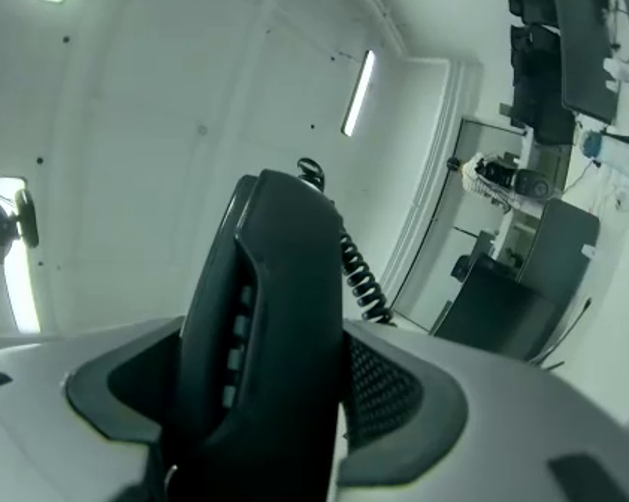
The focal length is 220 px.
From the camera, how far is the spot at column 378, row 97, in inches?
138.8 inches
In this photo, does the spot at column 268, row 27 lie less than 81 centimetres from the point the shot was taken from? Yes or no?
No
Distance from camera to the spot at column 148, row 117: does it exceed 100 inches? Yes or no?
No
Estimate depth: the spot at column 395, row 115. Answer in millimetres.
3425 millimetres
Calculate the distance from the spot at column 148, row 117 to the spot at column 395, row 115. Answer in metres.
3.665 metres
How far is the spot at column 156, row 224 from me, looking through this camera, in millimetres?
1913 millimetres
